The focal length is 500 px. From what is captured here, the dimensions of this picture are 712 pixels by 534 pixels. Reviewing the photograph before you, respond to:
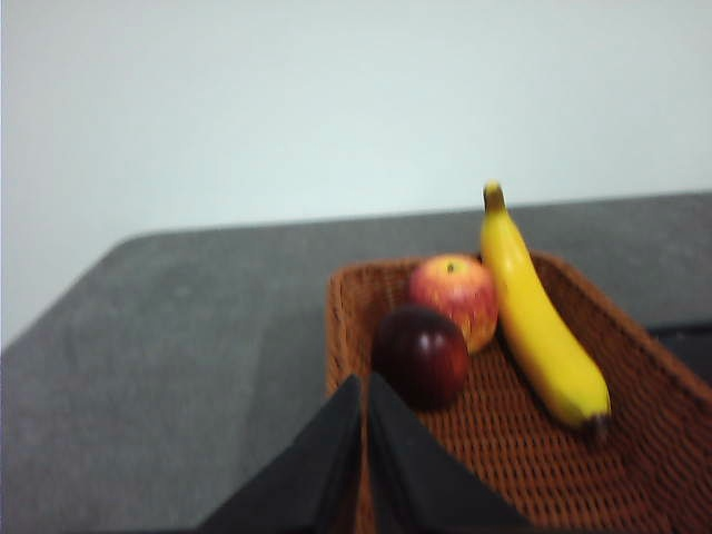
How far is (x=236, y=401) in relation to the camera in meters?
0.365

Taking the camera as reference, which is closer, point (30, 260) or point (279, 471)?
point (279, 471)

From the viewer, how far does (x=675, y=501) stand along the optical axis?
0.824ft

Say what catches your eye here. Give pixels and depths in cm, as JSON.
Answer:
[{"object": "yellow banana", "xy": [537, 315], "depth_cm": 35.1}, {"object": "red-yellow apple", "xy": [455, 296], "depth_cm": 35.2}, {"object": "dark red-purple fruit", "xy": [422, 355], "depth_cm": 30.7}]

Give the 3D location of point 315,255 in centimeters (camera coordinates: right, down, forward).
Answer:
(-5.9, -1.5, 61.1)

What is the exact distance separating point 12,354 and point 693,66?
0.851m

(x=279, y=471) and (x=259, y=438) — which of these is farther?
(x=259, y=438)

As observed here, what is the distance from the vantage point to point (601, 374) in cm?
30.2

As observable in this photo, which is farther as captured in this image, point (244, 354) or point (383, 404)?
point (244, 354)

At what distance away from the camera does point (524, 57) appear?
65.1cm

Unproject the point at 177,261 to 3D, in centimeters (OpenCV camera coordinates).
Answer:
(-22.7, -0.7, 61.4)

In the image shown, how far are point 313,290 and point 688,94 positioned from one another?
584 mm

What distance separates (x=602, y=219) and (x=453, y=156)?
0.214 meters

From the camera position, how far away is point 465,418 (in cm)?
32.5

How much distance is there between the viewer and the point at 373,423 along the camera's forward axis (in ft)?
0.330

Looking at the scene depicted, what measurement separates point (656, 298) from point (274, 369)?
353 millimetres

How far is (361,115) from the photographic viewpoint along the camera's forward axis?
0.664 meters

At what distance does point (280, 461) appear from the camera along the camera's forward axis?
83 mm
